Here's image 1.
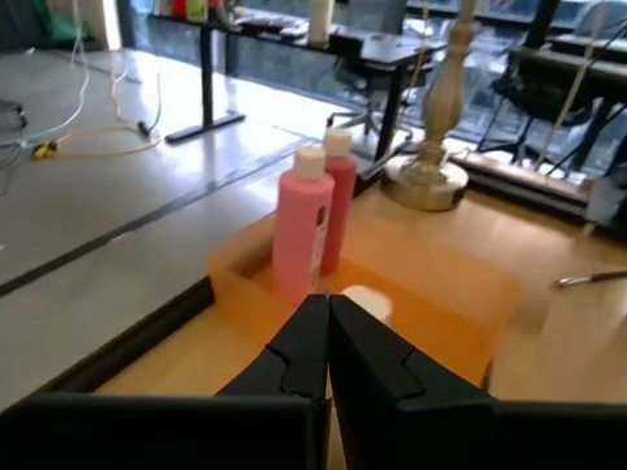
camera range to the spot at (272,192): 2.40 metres.
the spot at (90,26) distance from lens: 4.31 metres.
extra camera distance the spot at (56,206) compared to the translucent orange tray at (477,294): 1.58 metres.
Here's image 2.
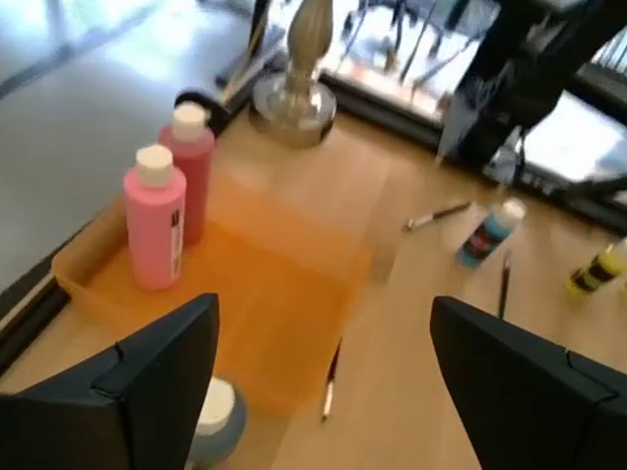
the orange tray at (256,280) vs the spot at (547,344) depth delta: 0.38 metres.
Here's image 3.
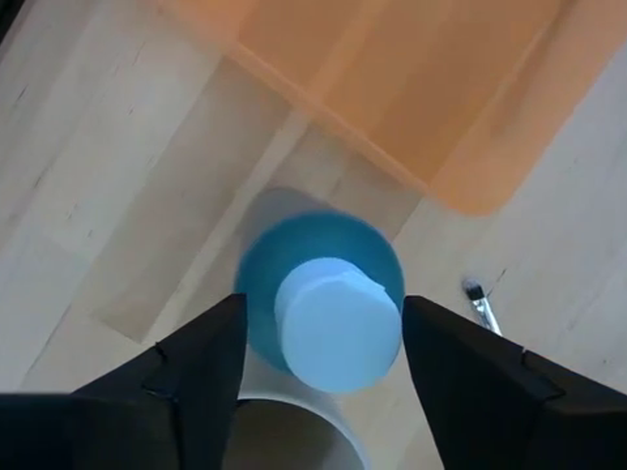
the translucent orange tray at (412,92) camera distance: 0.25 metres.
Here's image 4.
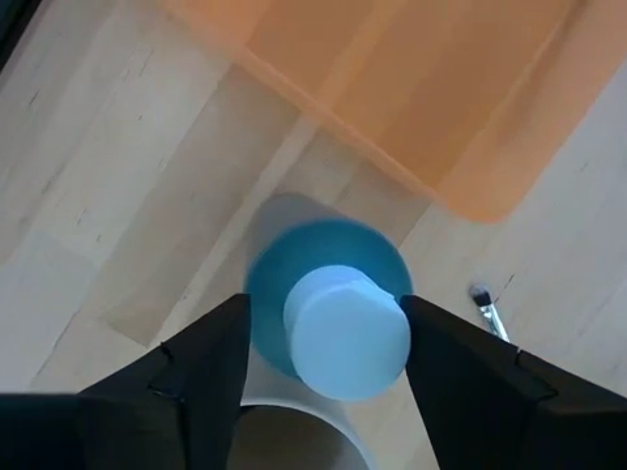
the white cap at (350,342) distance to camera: 0.09 metres.
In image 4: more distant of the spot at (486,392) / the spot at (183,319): The spot at (183,319).
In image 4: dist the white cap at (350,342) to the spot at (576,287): 0.25 metres.
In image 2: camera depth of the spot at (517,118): 0.60 metres.
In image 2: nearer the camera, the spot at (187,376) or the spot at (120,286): The spot at (187,376).
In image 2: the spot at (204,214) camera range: 0.44 metres.
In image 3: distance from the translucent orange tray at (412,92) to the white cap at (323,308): 0.19 metres.
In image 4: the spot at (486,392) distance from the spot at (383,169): 0.19 metres.
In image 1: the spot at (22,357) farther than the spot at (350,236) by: 0.80 metres.
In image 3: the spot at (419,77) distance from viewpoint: 0.25 metres.
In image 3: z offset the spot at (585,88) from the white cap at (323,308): 0.17 metres.
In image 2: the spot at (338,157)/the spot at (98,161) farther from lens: The spot at (98,161).
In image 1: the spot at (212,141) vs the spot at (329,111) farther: The spot at (329,111).
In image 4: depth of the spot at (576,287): 0.28 metres.
